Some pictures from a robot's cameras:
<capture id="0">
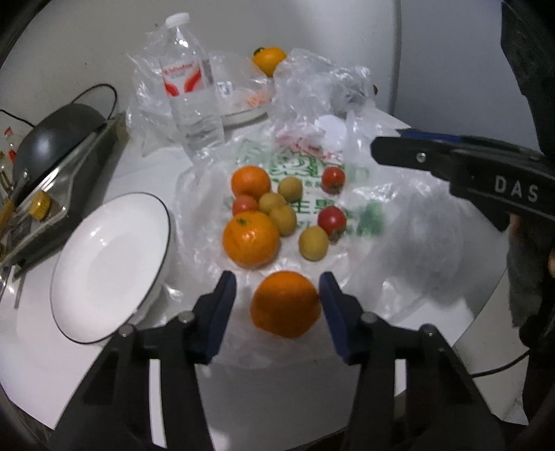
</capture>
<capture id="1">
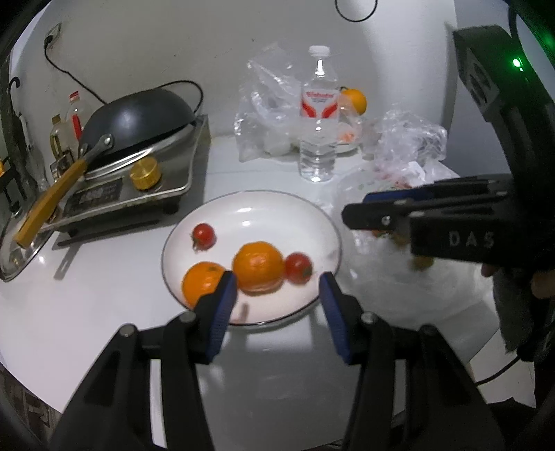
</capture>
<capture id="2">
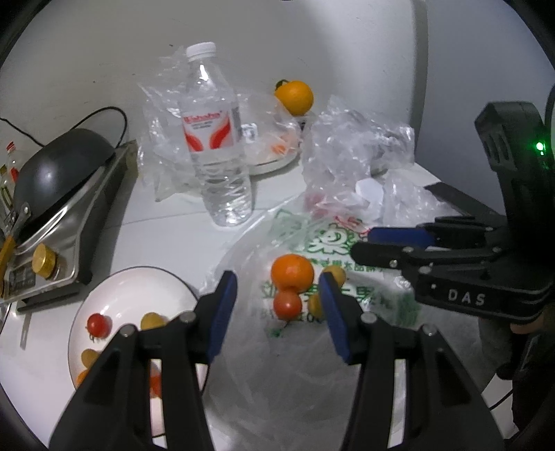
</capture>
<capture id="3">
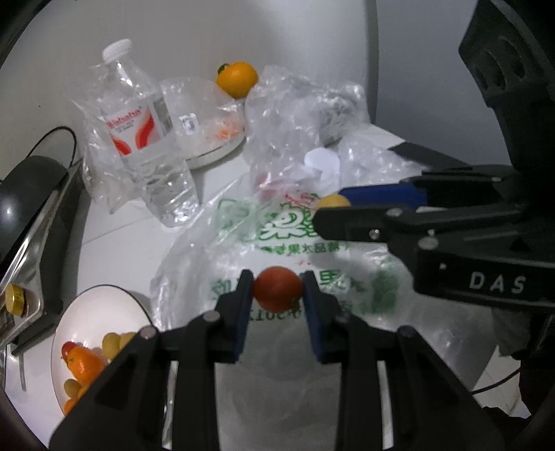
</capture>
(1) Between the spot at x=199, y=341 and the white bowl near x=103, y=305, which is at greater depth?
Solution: The white bowl near x=103, y=305
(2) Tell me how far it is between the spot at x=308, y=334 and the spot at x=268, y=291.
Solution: Approximately 7.0 cm
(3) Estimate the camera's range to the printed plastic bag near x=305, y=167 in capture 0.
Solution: Approximately 26.4 cm
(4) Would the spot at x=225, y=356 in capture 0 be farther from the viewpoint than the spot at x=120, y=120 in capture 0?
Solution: No
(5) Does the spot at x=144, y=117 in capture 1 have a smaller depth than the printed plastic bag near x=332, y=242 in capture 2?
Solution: No
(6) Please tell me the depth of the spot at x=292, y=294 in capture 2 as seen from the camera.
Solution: Approximately 17.6 cm
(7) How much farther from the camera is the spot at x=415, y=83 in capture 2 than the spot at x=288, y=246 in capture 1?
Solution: 34.5 cm
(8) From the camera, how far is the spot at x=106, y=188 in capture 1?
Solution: Approximately 22.6 cm
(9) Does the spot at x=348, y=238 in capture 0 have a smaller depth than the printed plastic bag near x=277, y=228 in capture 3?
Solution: Yes
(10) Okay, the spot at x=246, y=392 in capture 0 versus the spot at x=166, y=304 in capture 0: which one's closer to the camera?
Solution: The spot at x=246, y=392 in capture 0
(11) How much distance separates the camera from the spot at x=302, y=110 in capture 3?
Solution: Approximately 20.6 cm
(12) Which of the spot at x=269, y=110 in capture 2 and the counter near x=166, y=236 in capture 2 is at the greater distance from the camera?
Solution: The spot at x=269, y=110 in capture 2
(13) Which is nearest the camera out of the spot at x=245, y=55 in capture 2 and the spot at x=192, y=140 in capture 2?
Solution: The spot at x=192, y=140 in capture 2
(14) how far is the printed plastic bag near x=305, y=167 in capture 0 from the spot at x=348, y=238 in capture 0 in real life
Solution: Approximately 12.0 cm
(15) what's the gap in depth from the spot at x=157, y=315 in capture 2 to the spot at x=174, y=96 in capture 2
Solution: Approximately 6.0 cm
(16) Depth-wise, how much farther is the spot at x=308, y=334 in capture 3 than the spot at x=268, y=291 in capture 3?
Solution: Approximately 3.9 cm
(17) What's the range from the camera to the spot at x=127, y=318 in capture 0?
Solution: Approximately 11.0 cm
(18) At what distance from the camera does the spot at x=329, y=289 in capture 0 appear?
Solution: Approximately 9.9 cm
